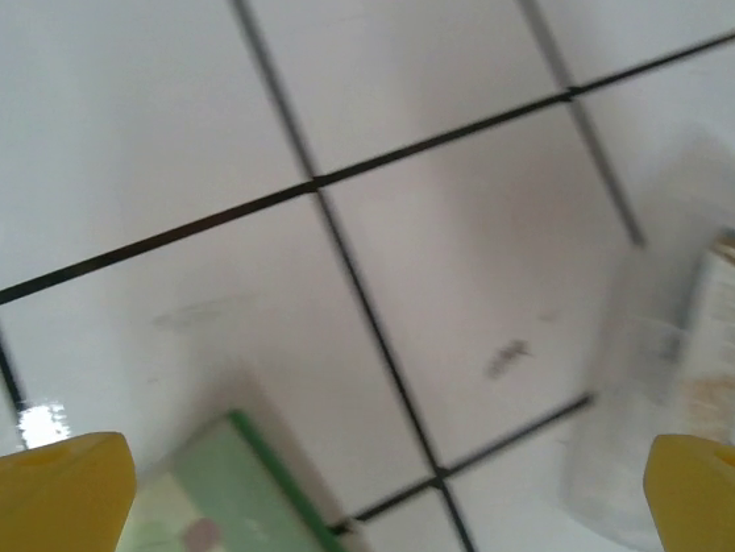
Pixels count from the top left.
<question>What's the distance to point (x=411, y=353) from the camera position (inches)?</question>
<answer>About 6.5 inches.</answer>
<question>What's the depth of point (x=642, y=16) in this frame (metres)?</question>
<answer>About 0.196 metres.</answer>
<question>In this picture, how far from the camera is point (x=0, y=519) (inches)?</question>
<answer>About 2.6 inches.</answer>
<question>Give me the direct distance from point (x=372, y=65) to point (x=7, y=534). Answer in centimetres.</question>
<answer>About 15.7 centimetres.</answer>
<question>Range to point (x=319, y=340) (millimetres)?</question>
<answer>About 160 millimetres.</answer>
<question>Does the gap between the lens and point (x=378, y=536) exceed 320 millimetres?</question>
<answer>No.</answer>
